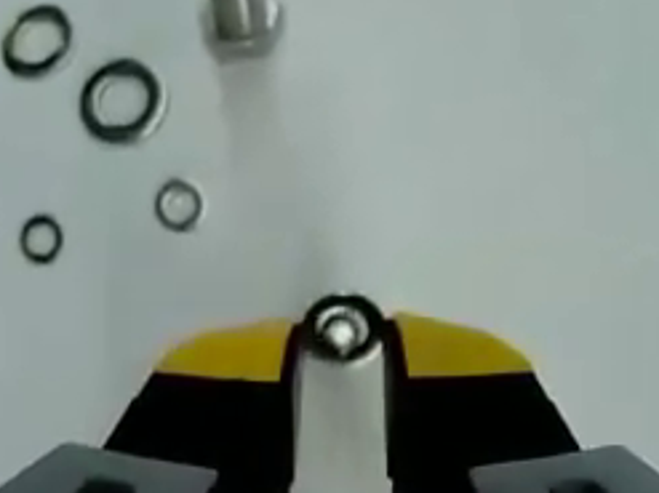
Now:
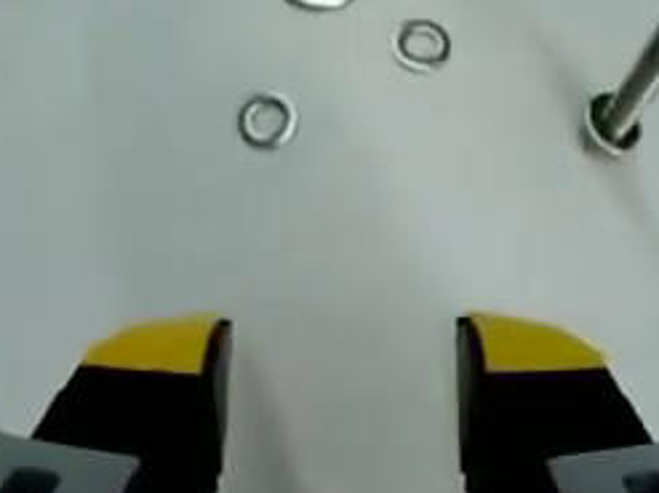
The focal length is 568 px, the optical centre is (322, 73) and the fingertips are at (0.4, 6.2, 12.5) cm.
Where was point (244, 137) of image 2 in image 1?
[23, 249]
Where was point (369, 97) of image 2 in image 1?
[127, 240]
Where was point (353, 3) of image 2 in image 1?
[142, 140]
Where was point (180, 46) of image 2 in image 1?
out of view
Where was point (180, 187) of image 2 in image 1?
out of view
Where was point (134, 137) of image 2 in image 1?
out of view
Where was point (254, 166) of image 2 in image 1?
[26, 275]
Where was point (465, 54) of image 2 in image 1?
[219, 220]
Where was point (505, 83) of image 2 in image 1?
[255, 251]
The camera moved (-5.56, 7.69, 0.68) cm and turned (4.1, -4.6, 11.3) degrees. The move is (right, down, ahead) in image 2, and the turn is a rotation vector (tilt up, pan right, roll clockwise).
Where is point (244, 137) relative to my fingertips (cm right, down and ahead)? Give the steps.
Same point in image 1: (23, 249)
Lens distortion: too large to triangulate
Depth ≈ 18.0 cm
Right of the camera = (x - centre x) · depth / focal length = (244 - 322) · 18.0 / 568 = -2.5 cm
Down from the camera = (y - centre y) · depth / focal length = (137 - 73) · 18.0 / 568 = 2.0 cm
Offset = (right, down, depth) - fingertips = (-2.5, 2.0, 18.0) - (0.4, 6.2, 12.5) = (-2.9, -4.2, 5.5) cm
Would closing now pinch that exact spot? no
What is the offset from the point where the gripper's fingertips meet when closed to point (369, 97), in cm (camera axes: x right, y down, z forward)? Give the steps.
Same point in image 1: (127, 240)
Lens distortion: too large to triangulate
Depth ≈ 18.1 cm
Right of the camera = (x - centre x) · depth / focal length = (369 - 322) · 18.1 / 568 = 1.5 cm
Down from the camera = (y - centre y) · depth / focal length = (97 - 73) · 18.1 / 568 = 0.8 cm
Offset = (right, down, depth) - fingertips = (1.5, 0.8, 18.1) - (0.4, 6.2, 12.5) = (1.1, -5.4, 5.6) cm
Would closing now pinch that exact spot? no
